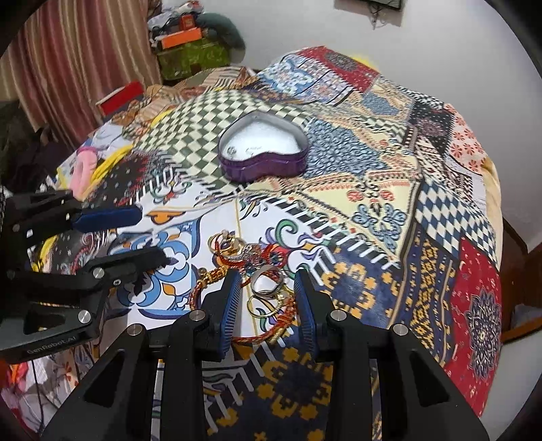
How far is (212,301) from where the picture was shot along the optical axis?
0.090 m

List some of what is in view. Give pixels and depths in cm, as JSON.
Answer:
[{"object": "heart-shaped tin", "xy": [264, 153], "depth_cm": 20.3}]

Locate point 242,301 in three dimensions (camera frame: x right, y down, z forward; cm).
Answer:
(-1.3, 4.7, 12.2)

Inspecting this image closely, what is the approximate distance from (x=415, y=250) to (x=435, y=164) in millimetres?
237

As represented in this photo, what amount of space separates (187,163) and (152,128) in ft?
0.480

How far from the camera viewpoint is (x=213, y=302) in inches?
3.54

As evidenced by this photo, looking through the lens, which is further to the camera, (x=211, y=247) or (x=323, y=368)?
(x=211, y=247)

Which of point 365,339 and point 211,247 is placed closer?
point 365,339

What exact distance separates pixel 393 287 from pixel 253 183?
0.171 metres

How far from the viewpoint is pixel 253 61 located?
130.7 cm

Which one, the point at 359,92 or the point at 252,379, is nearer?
the point at 252,379

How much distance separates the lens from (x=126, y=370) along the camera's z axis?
4.4cm

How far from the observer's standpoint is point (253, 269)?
0.138 m

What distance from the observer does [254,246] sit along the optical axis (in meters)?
0.149

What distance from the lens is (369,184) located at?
18.6 cm

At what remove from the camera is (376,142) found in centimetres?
26.5

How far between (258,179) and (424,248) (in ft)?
0.635

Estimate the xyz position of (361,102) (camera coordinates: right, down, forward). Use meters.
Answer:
(0.255, -0.320, 0.440)
